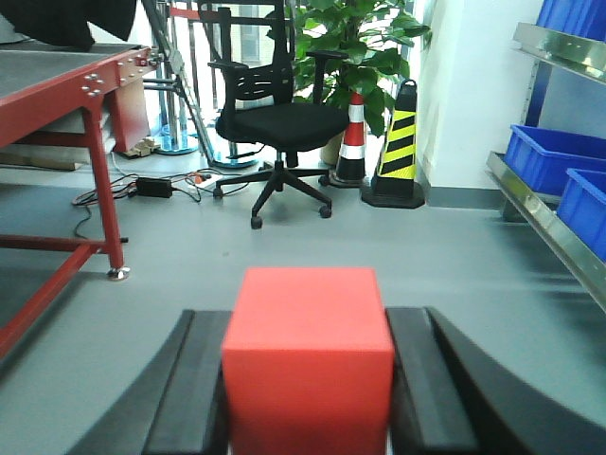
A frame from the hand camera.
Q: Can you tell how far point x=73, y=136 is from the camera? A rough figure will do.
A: Its depth is about 154 centimeters.
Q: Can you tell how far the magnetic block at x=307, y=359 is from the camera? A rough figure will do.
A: Its depth is about 8 centimeters.
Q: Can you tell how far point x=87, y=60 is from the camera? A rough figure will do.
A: Its depth is about 159 centimeters.
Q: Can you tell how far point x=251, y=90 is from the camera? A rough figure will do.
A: Its depth is about 229 centimeters.
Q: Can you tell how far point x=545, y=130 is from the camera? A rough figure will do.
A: Its depth is about 192 centimeters.
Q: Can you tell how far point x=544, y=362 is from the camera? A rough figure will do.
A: Its depth is about 145 centimeters.
